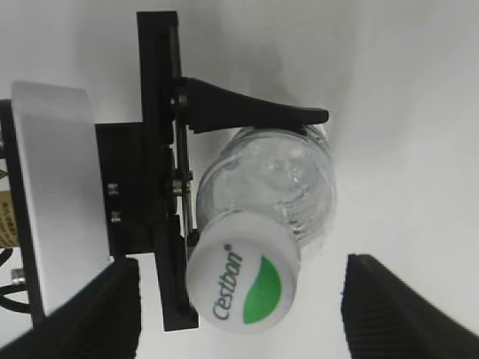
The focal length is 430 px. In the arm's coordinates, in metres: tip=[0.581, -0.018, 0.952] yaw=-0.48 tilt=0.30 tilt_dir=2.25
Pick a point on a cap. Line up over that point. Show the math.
Cap: pixel (242, 282)
Where the gripper would land: (246, 282)
Error right in the image ≈ -0.001 m
Error up in the image ≈ 0.000 m
Image right, in the arm's axes = (cos(yaw), sin(yaw)) = (cos(-0.48), sin(-0.48)) = (0.887, -0.462)
Image up, in the arm's axes = (-sin(yaw), cos(yaw)) = (0.462, 0.887)
Move = error right · image right + error up · image up = -0.001 · (0.887, -0.462) + 0.000 · (0.462, 0.887) = (-0.001, 0.000) m
Goal = tip + move = (0.581, -0.018) + (-0.001, 0.000) = (0.580, -0.018) m
Distance to move = √((-0.001)² + 0.000²) = 0.001 m
Lined up before moving (within 0.02 m)? 0.001 < 0.02, so yes
